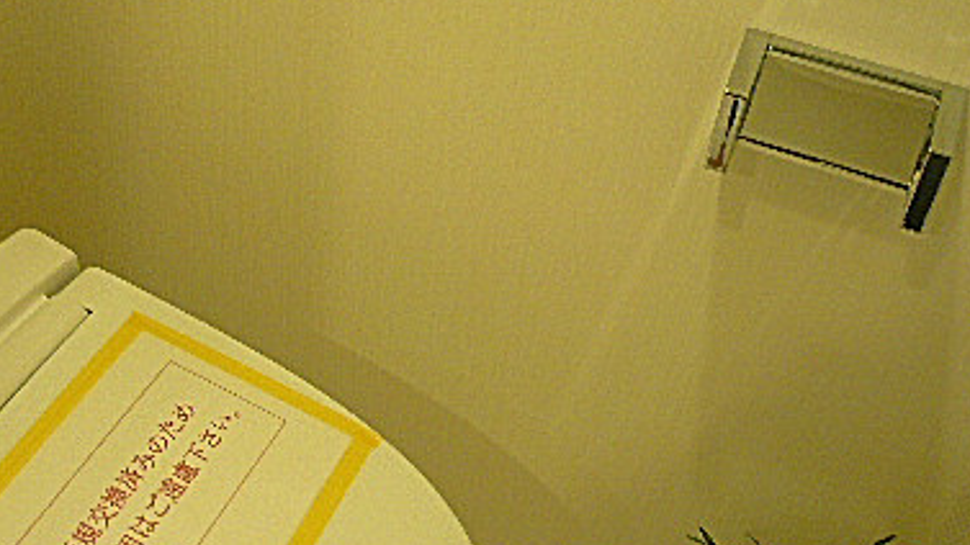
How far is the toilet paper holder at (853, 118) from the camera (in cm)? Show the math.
Endpoints: (722, 89), (954, 162)
Actual size ~ 17.8 cm
Size in the image = sqrt((954 - 722)**2 + (162 - 89)**2) = 243 px
Focal length ~ 1330 px
Distance from the camera = focal length * actual size / size in the image = 1330 * 17.8 / 243 = 97.4 cm
